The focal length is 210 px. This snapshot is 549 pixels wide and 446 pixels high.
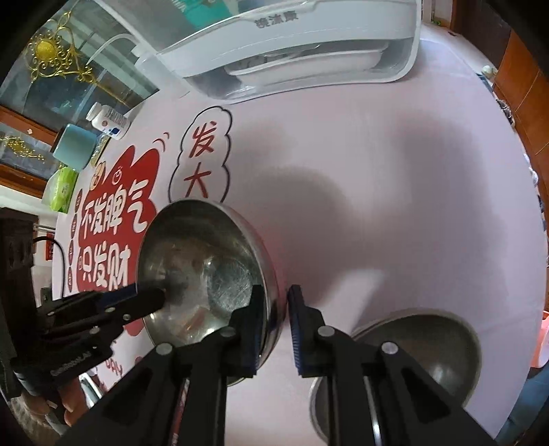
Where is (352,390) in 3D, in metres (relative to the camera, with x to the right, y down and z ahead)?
(0.023, 0.046, 0.047)

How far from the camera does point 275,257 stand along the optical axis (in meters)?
0.173

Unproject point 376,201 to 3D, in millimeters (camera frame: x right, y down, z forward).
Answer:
(82, -28, 154)

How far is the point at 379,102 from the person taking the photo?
0.164 m

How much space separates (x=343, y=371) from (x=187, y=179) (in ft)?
0.766

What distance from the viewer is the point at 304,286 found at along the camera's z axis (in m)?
0.162

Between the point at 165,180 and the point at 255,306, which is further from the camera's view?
the point at 165,180

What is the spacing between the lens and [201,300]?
159 millimetres

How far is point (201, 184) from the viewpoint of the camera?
212 millimetres

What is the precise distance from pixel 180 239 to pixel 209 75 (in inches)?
7.03

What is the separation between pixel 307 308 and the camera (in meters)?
0.096

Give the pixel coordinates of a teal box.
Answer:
(74, 147)

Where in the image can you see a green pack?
[61,187]

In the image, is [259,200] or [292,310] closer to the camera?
[292,310]

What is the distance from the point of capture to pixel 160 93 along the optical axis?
301 millimetres

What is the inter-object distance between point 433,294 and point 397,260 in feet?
0.144

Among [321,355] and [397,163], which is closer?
[321,355]

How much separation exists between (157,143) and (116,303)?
248 millimetres

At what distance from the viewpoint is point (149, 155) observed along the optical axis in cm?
26.0
